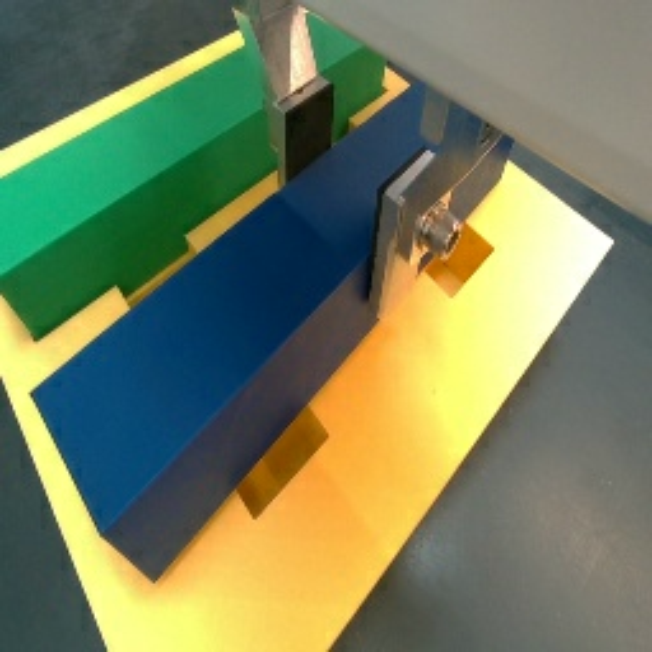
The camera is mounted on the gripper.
Point 408,304 and point 187,283: distance (centimeters)? Tell me briefly. Answer: Straight line: 9 cm.
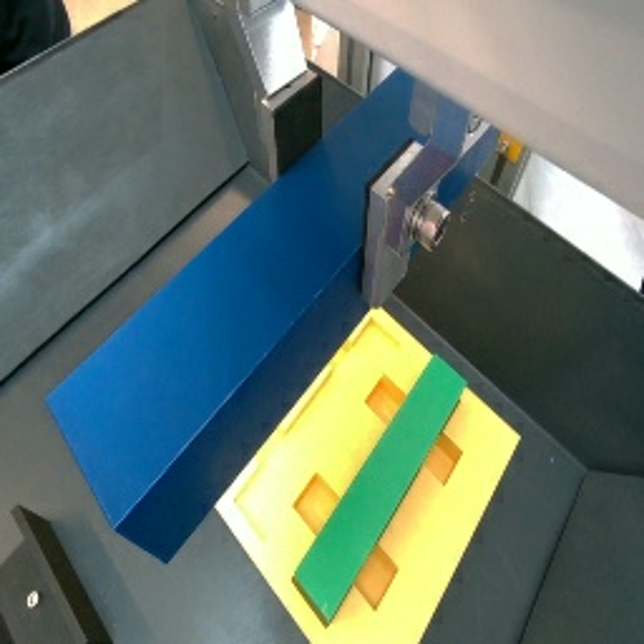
Point 272,612 and point 132,547: distance (centimeters)? Tell me briefly. Answer: Straight line: 15 cm.
